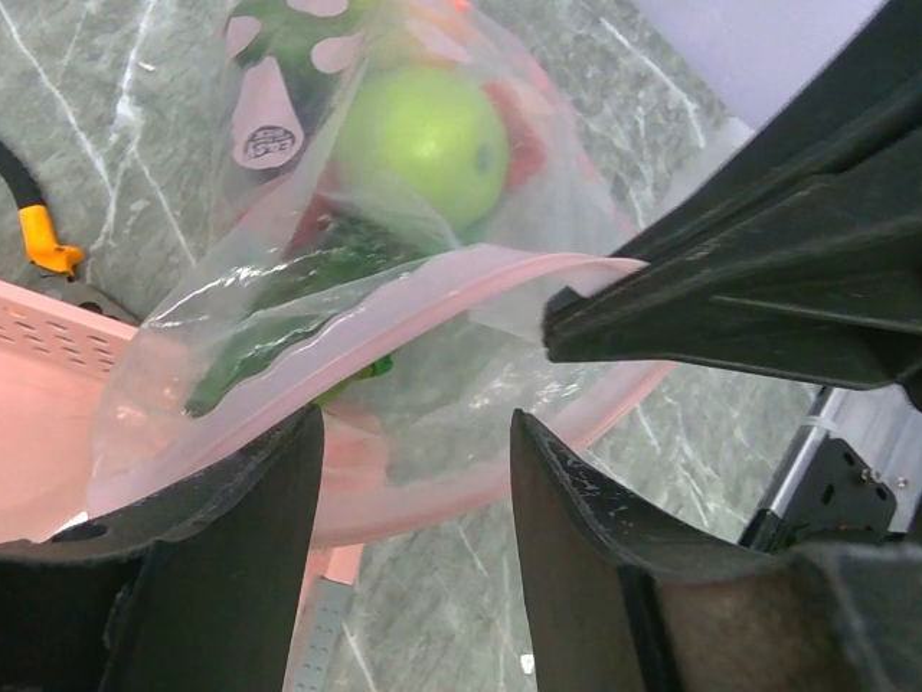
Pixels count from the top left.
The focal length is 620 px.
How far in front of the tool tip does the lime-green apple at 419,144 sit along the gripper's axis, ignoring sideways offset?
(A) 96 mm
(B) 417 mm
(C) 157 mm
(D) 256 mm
C
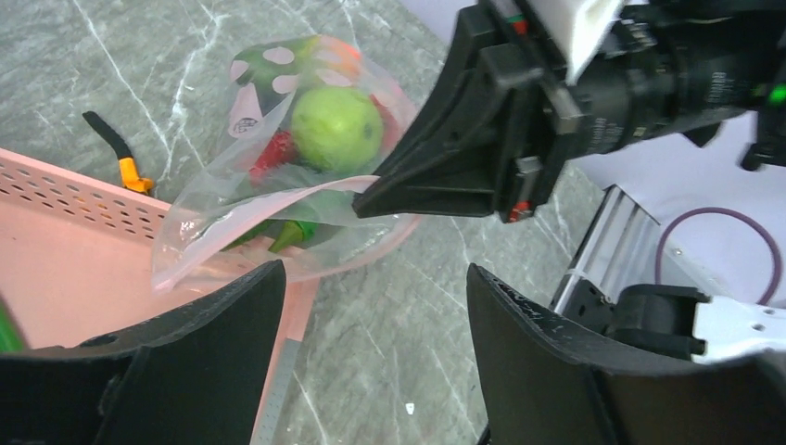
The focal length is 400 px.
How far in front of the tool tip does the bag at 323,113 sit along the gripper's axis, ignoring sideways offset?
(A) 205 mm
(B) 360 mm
A
